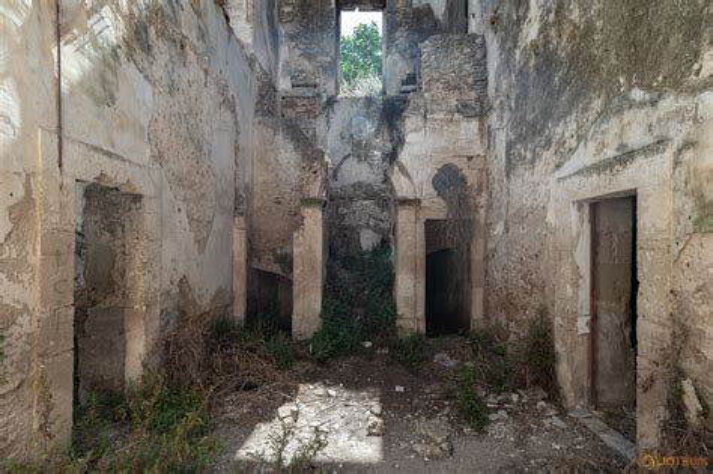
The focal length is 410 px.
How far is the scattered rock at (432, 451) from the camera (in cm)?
352.9
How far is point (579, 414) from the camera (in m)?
4.086
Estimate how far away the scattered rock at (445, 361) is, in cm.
596.5
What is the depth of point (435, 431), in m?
3.829
